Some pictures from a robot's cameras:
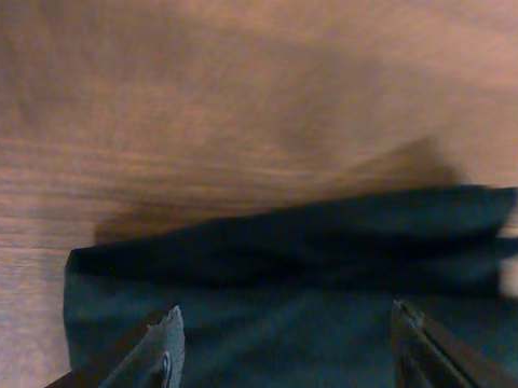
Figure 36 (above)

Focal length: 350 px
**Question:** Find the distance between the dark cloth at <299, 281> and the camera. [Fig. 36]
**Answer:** 17.5 cm

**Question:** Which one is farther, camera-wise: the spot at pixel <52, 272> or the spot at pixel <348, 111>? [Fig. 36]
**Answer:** the spot at pixel <348, 111>

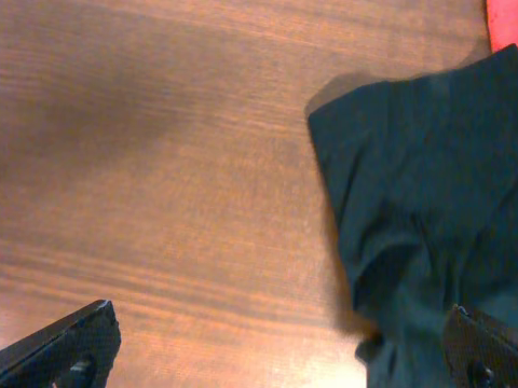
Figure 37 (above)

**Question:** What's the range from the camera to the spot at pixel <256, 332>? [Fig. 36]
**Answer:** 16.9 cm

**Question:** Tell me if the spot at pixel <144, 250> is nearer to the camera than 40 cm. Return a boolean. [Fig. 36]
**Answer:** true

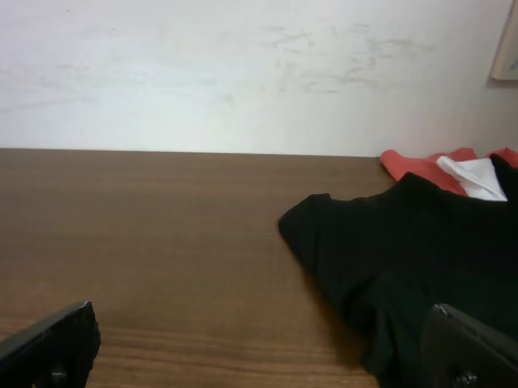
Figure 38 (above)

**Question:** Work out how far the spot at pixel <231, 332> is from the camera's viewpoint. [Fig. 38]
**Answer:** 29.9 cm

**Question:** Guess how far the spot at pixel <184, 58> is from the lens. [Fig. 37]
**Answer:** 34.5 cm

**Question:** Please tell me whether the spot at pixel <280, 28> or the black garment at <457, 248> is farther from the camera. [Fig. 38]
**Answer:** the spot at pixel <280, 28>

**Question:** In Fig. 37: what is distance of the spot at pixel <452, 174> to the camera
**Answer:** 31.2 cm

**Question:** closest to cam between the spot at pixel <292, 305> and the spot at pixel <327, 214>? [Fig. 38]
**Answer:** the spot at pixel <292, 305>

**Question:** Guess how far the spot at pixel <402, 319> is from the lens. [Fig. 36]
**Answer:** 8.2 cm

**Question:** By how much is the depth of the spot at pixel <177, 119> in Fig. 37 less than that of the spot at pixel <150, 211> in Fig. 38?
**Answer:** 13.6 cm

